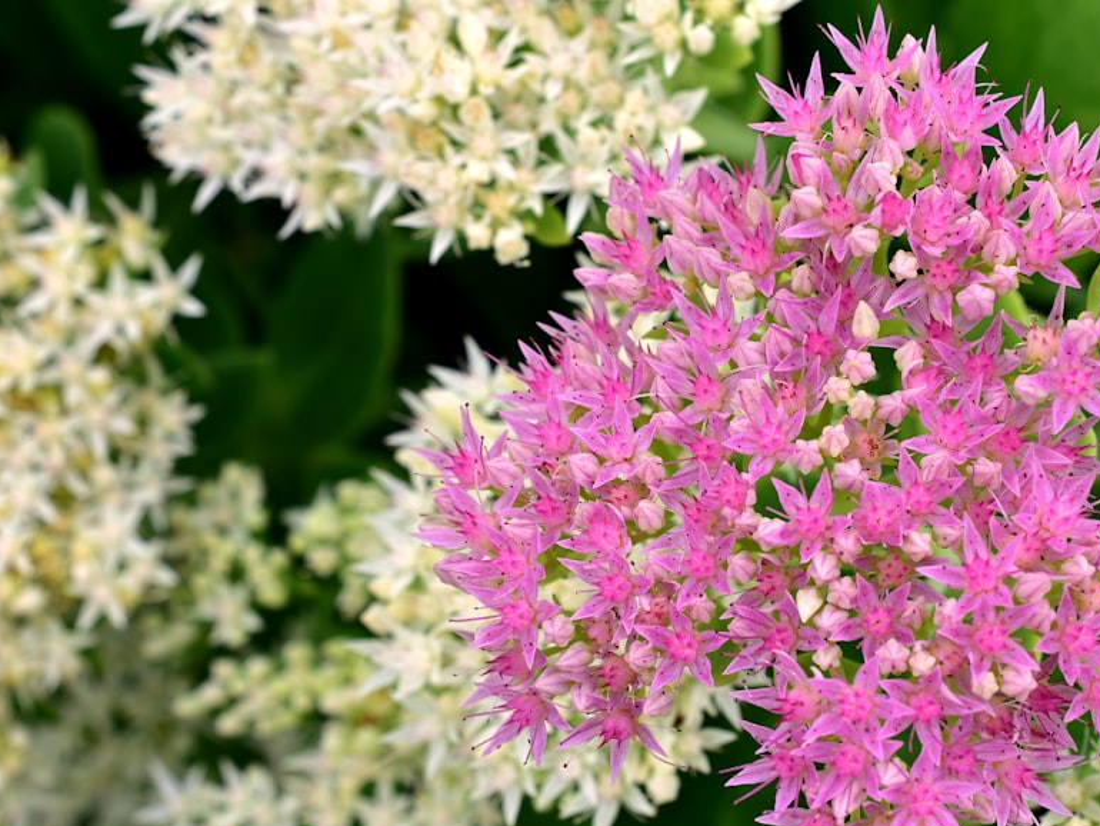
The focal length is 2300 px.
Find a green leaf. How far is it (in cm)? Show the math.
Pixel: (335, 337)
Endpoints: (306, 449), (357, 240)
Size in pixels = sqrt((357 - 306)^2 + (449 - 240)^2) = 215 px
Real size ≈ 3.3 cm
Distance from the camera = focal length * real size / size in pixels = 2300 * 3.3 / 215 = 35.3 cm
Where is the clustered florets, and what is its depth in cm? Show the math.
Pixel: (852, 459)
Endpoints: (623, 752), (1087, 137)
Size in pixels = sqrt((1087 - 623)^2 + (752 - 137)^2) = 770 px
Real size ≈ 8.5 cm
Distance from the camera = focal length * real size / size in pixels = 2300 * 8.5 / 770 = 25.4 cm
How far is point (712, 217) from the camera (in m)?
0.261
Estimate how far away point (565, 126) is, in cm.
29.2
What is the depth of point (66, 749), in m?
0.354
